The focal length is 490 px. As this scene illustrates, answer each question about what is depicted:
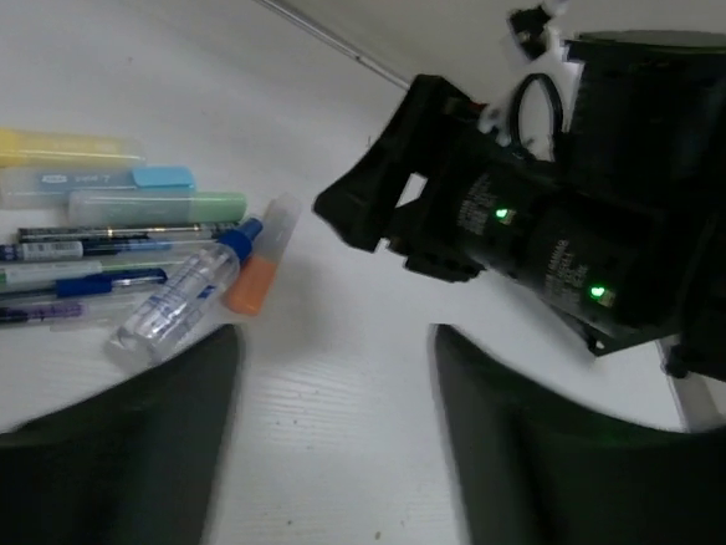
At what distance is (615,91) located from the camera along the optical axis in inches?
6.70

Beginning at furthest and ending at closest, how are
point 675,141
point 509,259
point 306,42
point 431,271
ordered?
point 306,42 > point 431,271 > point 509,259 > point 675,141

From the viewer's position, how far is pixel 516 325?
545 mm

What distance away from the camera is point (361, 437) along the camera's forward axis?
36.0cm

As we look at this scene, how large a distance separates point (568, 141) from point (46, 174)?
0.29m

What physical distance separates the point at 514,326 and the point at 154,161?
0.40 meters

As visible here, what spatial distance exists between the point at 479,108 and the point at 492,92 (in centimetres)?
46.2

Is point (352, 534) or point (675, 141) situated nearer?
point (675, 141)

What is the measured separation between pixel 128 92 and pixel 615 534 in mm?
402

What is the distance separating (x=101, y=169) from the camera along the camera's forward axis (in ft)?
1.01

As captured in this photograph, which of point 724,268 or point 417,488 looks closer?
point 724,268

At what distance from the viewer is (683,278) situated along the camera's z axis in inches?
6.96

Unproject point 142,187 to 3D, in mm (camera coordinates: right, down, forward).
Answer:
(-145, -56, 316)

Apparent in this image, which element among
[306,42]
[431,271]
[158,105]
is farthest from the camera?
[306,42]

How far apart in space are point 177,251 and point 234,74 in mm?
197

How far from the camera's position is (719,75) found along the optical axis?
0.505 ft

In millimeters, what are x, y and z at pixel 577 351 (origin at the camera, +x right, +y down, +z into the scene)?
(265, 98, 603)

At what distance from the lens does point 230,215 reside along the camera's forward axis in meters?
0.36

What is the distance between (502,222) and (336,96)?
33.9 cm

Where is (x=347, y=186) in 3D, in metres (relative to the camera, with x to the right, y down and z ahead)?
(-0.010, -0.054, 0.304)

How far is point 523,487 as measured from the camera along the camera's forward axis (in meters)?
0.07

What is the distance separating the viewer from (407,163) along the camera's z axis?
265 mm

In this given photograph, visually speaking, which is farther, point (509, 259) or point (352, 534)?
point (352, 534)
